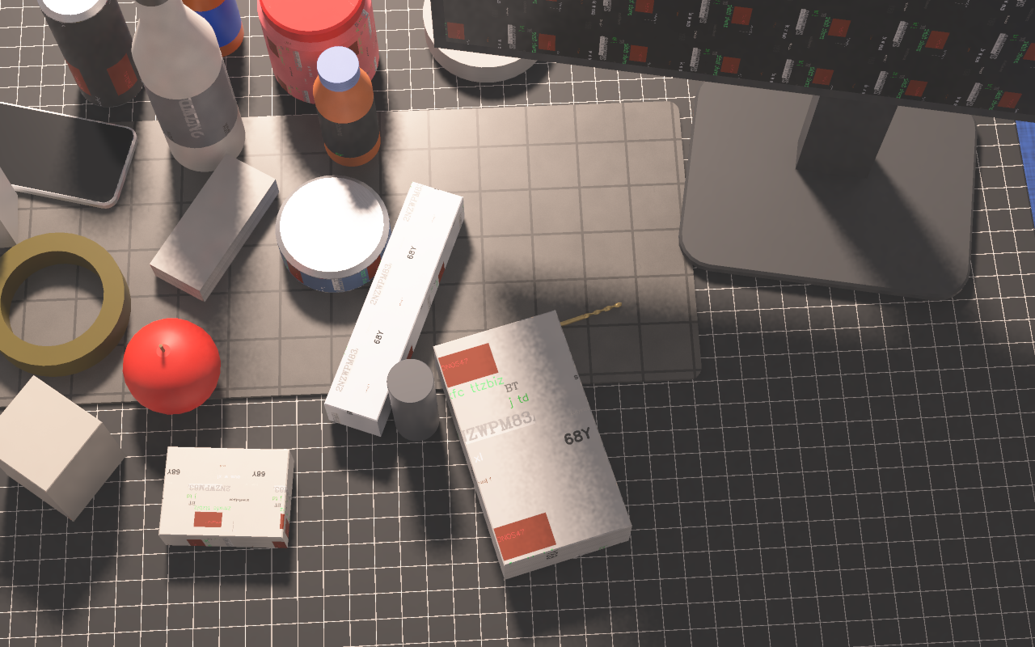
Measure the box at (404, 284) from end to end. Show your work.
Real size ~ 19.0 cm
Endpoints: (350, 426), (440, 190)
Size in the image = sqrt((440 - 350)**2 + (426 - 190)**2) = 253 px
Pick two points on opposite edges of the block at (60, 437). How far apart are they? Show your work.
Real size ~ 6.7 cm
Endpoints: (25, 488), (81, 408)
Size in the image = sqrt((81 - 25)**2 + (488 - 408)**2) = 98 px
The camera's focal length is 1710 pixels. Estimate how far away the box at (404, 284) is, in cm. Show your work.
Distance = focal length * real size / size in the image = 1710 * 19.0 / 253 = 128.4 cm
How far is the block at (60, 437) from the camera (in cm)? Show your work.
Distance = focal length * real size / size in the image = 1710 * 6.7 / 98 = 116.9 cm
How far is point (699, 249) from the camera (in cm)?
129.2
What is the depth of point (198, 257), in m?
1.276
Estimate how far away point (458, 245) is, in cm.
130.4
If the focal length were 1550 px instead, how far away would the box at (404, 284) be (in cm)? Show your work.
Distance = focal length * real size / size in the image = 1550 * 19.0 / 253 = 116.4 cm
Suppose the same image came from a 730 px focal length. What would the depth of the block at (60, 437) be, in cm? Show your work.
Distance = focal length * real size / size in the image = 730 * 6.7 / 98 = 49.9 cm
